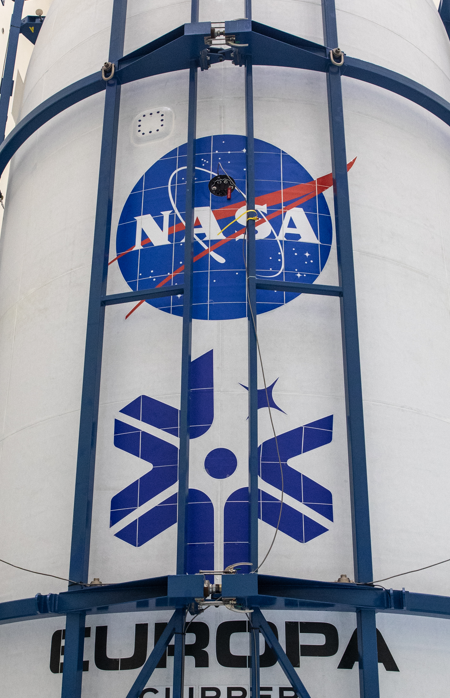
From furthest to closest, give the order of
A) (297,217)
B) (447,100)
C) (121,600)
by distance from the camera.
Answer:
(447,100) → (297,217) → (121,600)

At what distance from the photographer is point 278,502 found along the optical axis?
5875mm

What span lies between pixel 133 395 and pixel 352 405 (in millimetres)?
1562

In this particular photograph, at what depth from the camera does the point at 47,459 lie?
662cm

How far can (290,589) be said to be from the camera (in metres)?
5.45

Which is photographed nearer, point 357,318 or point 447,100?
point 357,318

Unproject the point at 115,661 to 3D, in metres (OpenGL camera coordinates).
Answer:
(-0.70, -1.99, -5.71)

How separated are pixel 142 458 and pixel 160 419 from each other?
11.6 inches

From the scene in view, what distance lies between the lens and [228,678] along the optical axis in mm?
5464

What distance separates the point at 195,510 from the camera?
583 centimetres

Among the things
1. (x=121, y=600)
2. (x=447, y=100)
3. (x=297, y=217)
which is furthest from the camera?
(x=447, y=100)

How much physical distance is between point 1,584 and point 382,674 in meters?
2.85

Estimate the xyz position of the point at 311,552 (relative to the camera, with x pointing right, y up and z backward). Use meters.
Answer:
(0.56, -1.33, -5.79)

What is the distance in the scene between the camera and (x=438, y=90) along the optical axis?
8457 millimetres

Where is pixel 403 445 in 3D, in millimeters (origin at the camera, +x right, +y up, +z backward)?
(1276, -687, -6282)

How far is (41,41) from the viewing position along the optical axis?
972cm

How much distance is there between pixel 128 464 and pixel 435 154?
13.0 ft

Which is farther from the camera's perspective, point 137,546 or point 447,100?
point 447,100

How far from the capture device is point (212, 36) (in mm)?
6917

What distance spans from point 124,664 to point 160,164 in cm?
374

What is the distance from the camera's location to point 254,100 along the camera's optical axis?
281 inches

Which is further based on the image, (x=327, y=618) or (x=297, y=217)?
(x=297, y=217)

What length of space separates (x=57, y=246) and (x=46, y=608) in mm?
3069
